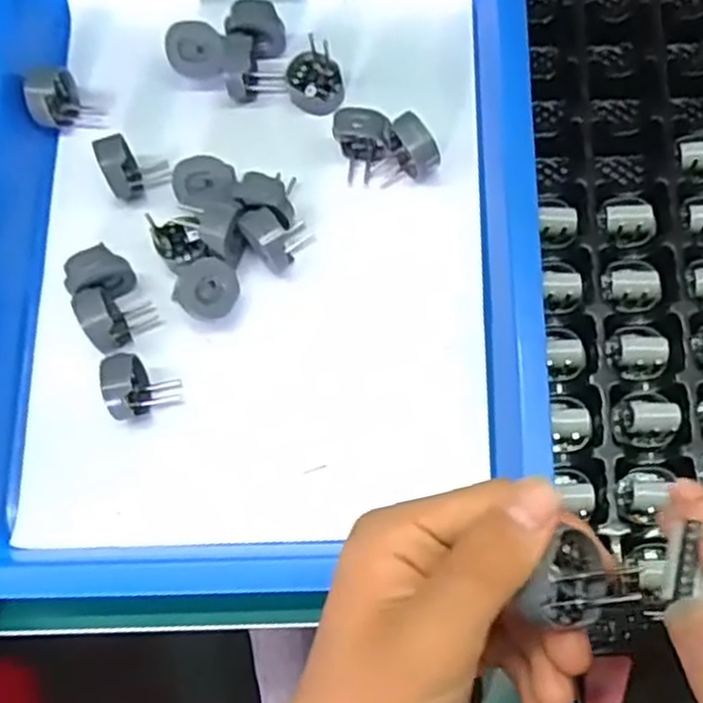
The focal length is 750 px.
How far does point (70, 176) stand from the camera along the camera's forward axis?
41.3cm

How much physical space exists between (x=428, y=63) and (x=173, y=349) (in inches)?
7.85

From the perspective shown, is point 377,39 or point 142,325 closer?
point 142,325

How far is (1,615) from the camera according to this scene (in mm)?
346

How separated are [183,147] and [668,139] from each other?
0.239 metres

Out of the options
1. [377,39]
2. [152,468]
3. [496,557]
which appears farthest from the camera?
[377,39]

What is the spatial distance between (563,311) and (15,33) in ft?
0.988

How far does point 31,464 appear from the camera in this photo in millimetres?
356

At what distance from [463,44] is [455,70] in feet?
0.052

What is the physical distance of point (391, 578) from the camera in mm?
213

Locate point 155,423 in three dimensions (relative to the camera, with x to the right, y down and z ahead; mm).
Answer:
(-88, 36, 359)

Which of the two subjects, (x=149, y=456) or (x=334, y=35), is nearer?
(x=149, y=456)

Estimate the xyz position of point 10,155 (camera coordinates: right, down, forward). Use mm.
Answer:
(-159, -89, 402)

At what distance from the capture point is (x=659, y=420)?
309mm

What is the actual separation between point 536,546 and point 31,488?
0.818ft

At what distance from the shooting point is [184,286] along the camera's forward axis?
365 millimetres

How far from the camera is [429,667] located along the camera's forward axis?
0.189 metres

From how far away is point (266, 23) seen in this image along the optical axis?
415mm

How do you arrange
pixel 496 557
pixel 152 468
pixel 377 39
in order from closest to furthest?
1. pixel 496 557
2. pixel 152 468
3. pixel 377 39

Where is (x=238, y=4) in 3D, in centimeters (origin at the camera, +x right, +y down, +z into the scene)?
(-5.2, -16.7, 41.4)

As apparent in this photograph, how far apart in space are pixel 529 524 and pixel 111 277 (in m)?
0.250

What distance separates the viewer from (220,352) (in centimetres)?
37.1

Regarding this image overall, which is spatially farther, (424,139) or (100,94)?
(100,94)
